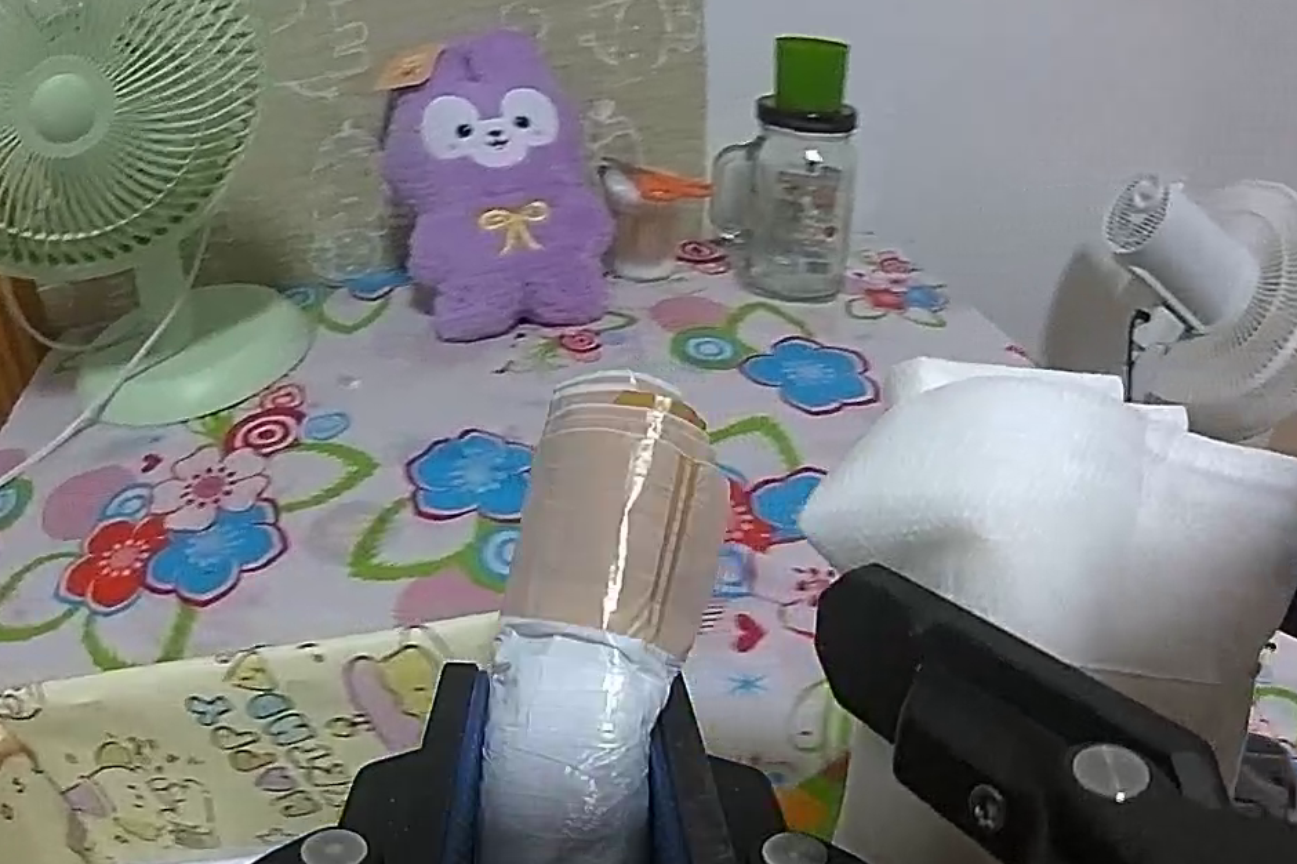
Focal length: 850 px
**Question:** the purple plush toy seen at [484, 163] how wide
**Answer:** 12.2 cm.

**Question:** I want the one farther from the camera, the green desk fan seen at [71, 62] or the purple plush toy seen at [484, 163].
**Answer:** The purple plush toy.

